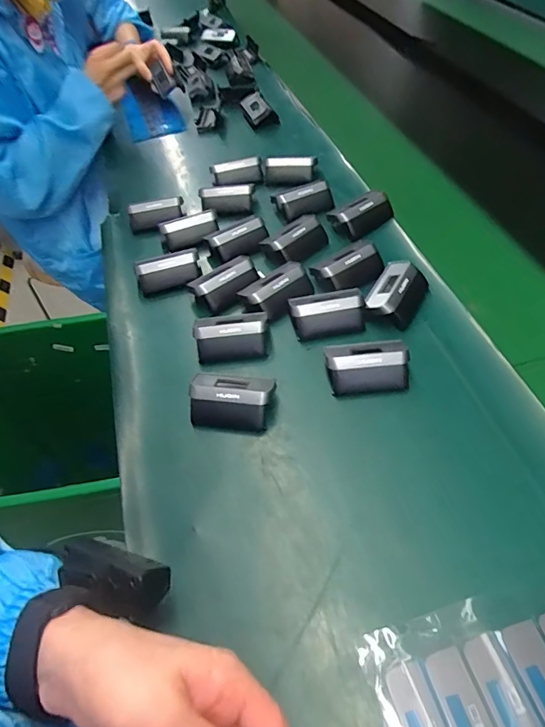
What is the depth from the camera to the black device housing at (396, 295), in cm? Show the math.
Edges: (409, 261), (374, 318)
Real span parallel to the image plane ≈ 6.8 cm
Span in pixels = √((409 - 374)² + (318 - 261)²) = 67 px
Focal length ≈ 470 px
Depth = focal length × real span / span in pixels = 470 × 6.8 / 67 = 47.7 cm
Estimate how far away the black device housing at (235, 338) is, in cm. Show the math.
Edges: (195, 341), (268, 333)
Real span parallel to the image plane ≈ 7.2 cm
Span in pixels = √((268 - 195)² + (341 - 333)²) = 73 px
Depth = focal length × real span / span in pixels = 470 × 7.2 / 73 = 46.4 cm
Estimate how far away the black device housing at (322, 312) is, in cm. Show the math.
Edges: (291, 321), (363, 308)
Real span parallel to the image plane ≈ 7.4 cm
Span in pixels = √((363 - 291)² + (321 - 308)²) = 73 px
Depth = focal length × real span / span in pixels = 470 × 7.4 / 73 = 47.6 cm
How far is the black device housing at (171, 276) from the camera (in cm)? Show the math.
Edges: (137, 281), (198, 264)
Real span parallel to the image plane ≈ 7.2 cm
Span in pixels = √((198 - 137)² + (281 - 264)²) = 63 px
Depth = focal length × real span / span in pixels = 470 × 7.2 / 63 = 53.7 cm
